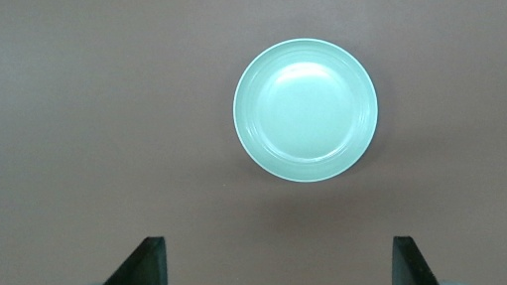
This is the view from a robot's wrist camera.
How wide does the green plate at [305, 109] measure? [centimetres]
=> 19.8 centimetres
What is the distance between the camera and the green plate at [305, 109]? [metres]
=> 0.544 metres
